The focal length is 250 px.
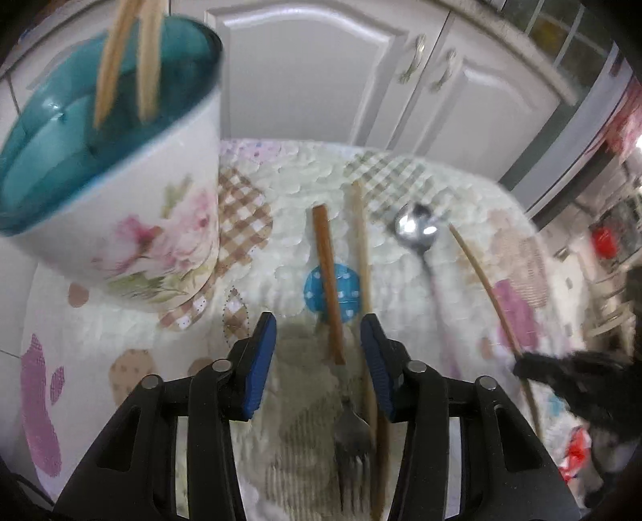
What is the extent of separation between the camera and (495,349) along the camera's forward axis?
158 mm

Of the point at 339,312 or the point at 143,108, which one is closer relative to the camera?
the point at 143,108

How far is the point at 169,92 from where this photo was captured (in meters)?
0.09

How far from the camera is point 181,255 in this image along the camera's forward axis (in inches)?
3.87

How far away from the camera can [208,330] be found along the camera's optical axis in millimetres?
133

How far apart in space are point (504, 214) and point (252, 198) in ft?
0.96

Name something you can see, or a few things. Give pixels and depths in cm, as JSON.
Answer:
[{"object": "short brown stick", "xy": [329, 285], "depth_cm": 15.6}, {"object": "longer pale stick", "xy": [363, 277], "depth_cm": 16.8}, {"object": "fork", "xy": [355, 437], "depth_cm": 11.6}, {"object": "spoon", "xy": [417, 231], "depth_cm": 17.8}, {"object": "white floral holder", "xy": [153, 225], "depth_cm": 6.8}]

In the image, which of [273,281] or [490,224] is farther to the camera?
[490,224]

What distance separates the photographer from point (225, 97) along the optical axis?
0.35 m

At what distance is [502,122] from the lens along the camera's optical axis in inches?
16.16

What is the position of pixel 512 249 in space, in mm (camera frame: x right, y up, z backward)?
(221, 15, -217)

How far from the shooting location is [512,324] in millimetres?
172

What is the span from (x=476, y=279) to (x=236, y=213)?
0.21 metres

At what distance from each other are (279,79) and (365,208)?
0.32 m

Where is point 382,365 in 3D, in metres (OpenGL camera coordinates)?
(0.023, -0.036, -0.079)

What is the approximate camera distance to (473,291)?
18.1 cm

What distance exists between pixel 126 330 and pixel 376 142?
21.40 inches

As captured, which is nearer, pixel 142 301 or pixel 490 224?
pixel 142 301
